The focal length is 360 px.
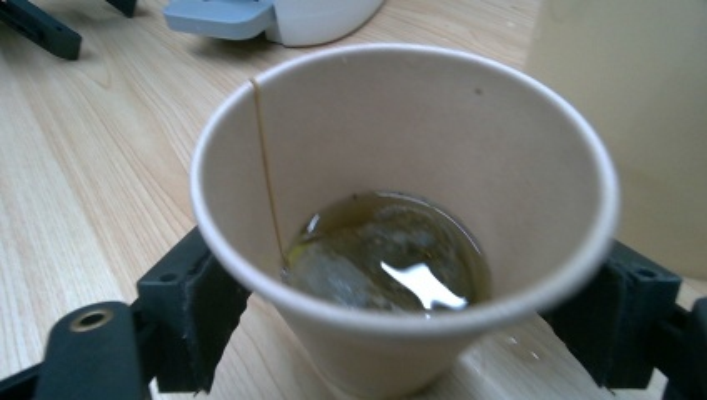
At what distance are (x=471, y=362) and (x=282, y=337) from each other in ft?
0.211

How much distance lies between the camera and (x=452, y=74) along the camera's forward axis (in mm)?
92

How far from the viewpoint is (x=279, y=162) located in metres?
0.099

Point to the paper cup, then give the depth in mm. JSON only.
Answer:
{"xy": [404, 207], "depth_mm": 105}

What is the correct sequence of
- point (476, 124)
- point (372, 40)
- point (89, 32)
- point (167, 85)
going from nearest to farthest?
1. point (476, 124)
2. point (167, 85)
3. point (372, 40)
4. point (89, 32)

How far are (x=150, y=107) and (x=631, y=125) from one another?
0.774 ft

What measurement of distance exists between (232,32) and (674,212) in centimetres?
23.6

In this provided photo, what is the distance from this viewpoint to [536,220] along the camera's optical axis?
76 mm

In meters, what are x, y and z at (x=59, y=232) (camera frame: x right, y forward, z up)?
(-0.128, 0.157, -0.014)

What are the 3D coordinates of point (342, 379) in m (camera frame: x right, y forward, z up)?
(-0.003, 0.103, -0.051)

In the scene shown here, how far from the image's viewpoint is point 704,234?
12.4 cm

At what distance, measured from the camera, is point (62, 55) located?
24.9 cm

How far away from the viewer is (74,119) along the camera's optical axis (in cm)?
21.1

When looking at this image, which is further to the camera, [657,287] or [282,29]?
[282,29]

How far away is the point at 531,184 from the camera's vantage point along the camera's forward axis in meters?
0.077

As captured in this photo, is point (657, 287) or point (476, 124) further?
point (476, 124)

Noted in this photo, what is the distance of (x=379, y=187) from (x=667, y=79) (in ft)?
0.287

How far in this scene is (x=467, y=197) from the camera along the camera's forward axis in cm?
9.6
